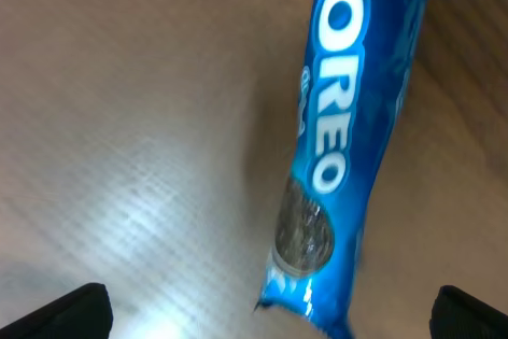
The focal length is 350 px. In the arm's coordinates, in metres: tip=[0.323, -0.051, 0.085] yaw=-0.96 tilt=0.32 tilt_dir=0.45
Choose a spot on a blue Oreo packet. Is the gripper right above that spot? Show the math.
Blue Oreo packet: pixel (365, 24)
Spot straight below the gripper: (256, 217)
Offset right in the image ≈ 0.040 m
Offset up in the image ≈ 0.088 m
Image right, in the arm's axes = (cos(yaw), sin(yaw)) = (cos(-0.96), sin(-0.96)) = (0.574, -0.819)
Image up, in the arm's axes = (-sin(yaw), cos(yaw)) = (0.819, 0.574)
Move = offset right * image right + offset up * image up = 0.040 * (0.574, -0.819) + 0.088 * (0.819, 0.574) = (0.095, 0.018) m
New position = tip + move = (0.323, -0.051) + (0.095, 0.018) = (0.418, -0.033) m
Distance to move = sqrt(0.095^2 + 0.018^2) = 0.097 m
Lined up (within 0.02 m)? 0.097 >= 0.02, so no
